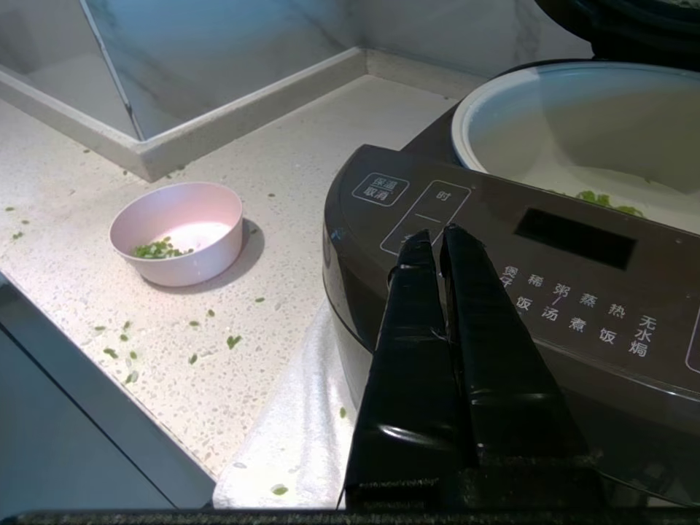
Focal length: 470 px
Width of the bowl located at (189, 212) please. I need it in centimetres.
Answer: Approx. 11.9 cm
